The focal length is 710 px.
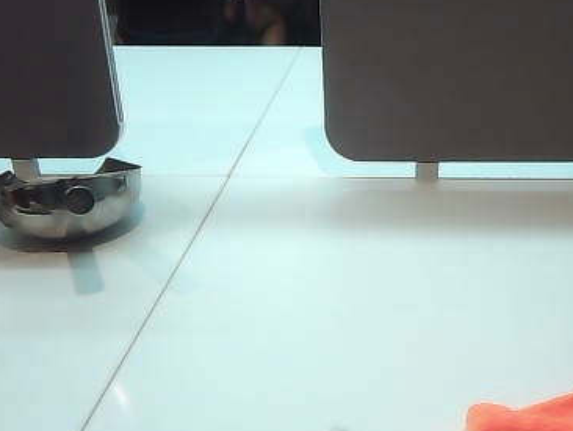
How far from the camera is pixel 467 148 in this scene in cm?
68.3

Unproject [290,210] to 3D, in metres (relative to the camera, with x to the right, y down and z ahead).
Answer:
(0.004, -0.004, 0.654)

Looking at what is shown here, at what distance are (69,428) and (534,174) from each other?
510 millimetres

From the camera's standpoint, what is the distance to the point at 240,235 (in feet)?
2.01

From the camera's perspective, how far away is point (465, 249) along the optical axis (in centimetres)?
56.0

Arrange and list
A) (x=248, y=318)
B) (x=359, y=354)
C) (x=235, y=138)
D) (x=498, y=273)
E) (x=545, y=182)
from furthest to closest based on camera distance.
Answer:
(x=235, y=138)
(x=545, y=182)
(x=498, y=273)
(x=248, y=318)
(x=359, y=354)

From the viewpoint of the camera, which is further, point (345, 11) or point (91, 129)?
point (91, 129)

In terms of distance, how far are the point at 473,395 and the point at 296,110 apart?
2.126ft

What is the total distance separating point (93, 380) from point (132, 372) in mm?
22

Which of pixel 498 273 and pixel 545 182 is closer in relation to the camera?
pixel 498 273

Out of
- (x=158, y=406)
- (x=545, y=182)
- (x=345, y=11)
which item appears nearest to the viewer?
(x=158, y=406)

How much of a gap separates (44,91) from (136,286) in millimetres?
267

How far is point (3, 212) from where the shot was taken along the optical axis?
591 mm

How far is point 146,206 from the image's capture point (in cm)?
68.5

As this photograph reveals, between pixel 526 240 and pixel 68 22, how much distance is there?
1.479 feet

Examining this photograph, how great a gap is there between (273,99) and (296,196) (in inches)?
15.23

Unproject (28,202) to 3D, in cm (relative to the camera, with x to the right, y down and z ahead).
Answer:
(-19.7, -0.9, 58.4)

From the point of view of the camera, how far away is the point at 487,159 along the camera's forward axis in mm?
685

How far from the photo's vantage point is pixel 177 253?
58.5cm

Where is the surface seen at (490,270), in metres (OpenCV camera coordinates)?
(0.155, 0.042, 0.526)

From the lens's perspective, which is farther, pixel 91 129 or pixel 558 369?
pixel 91 129

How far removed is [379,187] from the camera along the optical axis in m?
0.70

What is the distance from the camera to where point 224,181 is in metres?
0.74
